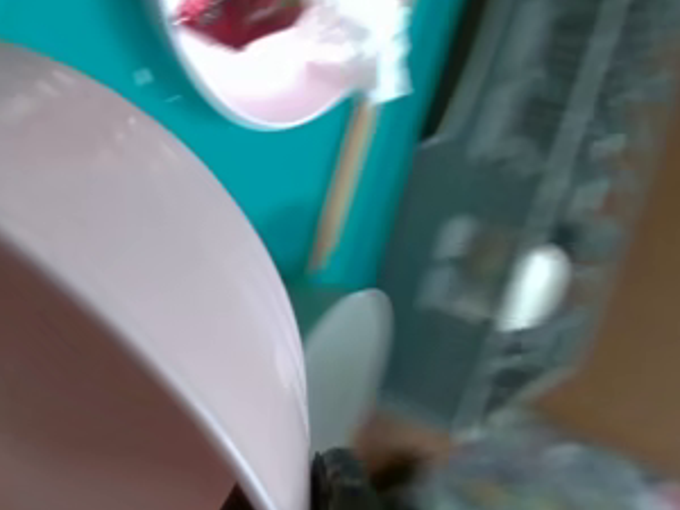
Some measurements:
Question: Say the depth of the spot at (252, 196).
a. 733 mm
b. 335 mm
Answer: b. 335 mm

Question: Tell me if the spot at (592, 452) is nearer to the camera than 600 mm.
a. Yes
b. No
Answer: b. No

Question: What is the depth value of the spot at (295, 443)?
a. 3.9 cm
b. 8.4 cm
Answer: b. 8.4 cm

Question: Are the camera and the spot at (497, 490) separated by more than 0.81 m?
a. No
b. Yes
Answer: b. Yes

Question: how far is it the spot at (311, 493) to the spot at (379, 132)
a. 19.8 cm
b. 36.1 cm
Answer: b. 36.1 cm

